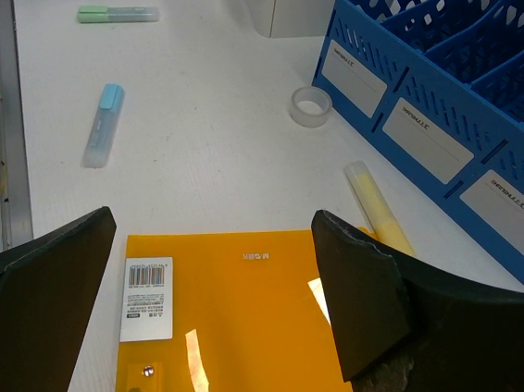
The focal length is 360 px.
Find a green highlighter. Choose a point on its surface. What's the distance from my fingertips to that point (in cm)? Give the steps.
Where the fingertips would meet: pixel (212, 218), depth: about 14.9 cm
Green highlighter: pixel (91, 13), depth: about 52.7 cm
Ahead = object depth - fingertip depth = 52.7 - 14.9 = 37.8 cm
Right of the fingertips: about -19.5 cm
Down from the fingertips: about -25.9 cm
Straight-line distance = sqrt(ahead^2 + right^2 + down^2) = sqrt(37.8^2 + (-19.5)^2 + (-25.9)^2) = 49.8 cm
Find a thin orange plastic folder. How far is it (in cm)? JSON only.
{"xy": [237, 300], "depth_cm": 32.0}
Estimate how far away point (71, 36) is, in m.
0.518
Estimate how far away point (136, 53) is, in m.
0.501
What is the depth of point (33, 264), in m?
0.089
